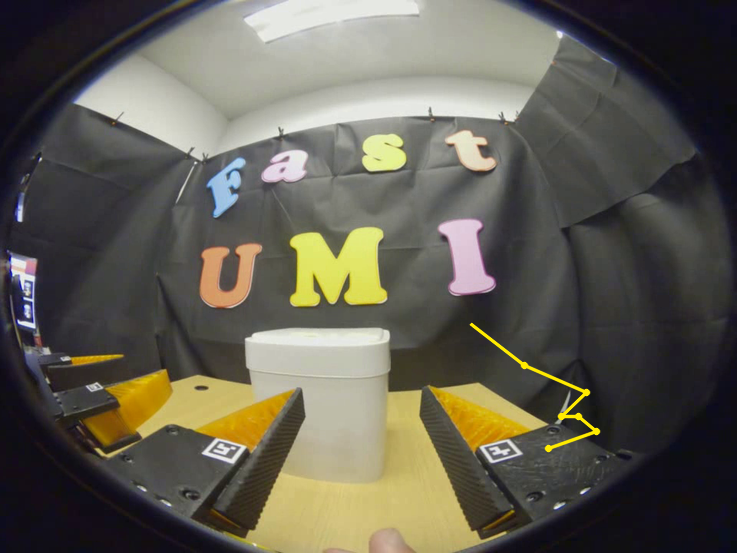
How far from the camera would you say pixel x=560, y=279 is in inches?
27.6 inches
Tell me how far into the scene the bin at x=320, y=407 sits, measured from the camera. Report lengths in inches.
10.8 inches
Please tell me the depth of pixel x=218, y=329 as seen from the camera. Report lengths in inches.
34.1 inches
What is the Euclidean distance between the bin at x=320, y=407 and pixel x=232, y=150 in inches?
60.1 inches
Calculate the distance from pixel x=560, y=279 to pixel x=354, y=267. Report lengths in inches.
30.5 inches
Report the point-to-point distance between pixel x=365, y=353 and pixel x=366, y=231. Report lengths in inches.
26.1 inches
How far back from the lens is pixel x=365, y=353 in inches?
11.2 inches
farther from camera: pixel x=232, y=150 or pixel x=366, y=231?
Pixel x=232, y=150
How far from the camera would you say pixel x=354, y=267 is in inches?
33.8 inches
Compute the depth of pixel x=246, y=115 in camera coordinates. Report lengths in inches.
64.9 inches
